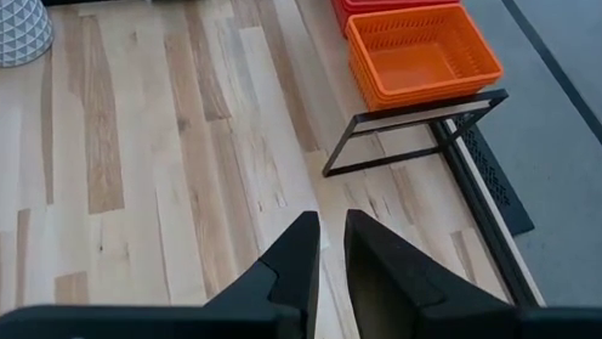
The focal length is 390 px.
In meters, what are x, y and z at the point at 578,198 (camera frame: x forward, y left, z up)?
(1.657, -1.155, -0.121)

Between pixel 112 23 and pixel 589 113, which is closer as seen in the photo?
pixel 112 23

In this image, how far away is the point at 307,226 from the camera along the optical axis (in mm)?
94

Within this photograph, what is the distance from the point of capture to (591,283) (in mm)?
1490

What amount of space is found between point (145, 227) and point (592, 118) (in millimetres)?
2114

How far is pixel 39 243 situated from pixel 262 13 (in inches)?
20.53

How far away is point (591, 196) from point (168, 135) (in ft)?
5.89

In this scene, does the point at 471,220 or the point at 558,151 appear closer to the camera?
the point at 471,220

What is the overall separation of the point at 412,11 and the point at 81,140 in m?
0.49

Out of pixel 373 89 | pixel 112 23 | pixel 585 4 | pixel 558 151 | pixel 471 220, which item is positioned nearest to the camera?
pixel 373 89

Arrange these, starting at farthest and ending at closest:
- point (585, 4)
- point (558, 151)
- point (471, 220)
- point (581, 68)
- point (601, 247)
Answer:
point (585, 4) → point (581, 68) → point (558, 151) → point (601, 247) → point (471, 220)

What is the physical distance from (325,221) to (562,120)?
1.77m

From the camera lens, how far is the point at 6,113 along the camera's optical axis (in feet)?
1.88

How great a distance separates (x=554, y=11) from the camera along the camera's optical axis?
2221mm

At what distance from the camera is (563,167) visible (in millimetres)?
1725

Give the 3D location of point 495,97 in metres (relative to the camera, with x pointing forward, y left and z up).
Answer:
(0.483, -0.237, 0.088)

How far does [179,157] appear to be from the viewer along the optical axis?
57.9 cm

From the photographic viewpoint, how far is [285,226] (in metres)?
0.56

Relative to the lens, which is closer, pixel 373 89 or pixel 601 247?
pixel 373 89

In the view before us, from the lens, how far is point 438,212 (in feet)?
1.96

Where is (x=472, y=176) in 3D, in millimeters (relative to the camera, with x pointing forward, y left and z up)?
(617, -266, -11)

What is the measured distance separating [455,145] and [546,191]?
4.217ft

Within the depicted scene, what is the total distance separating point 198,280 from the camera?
0.51 meters
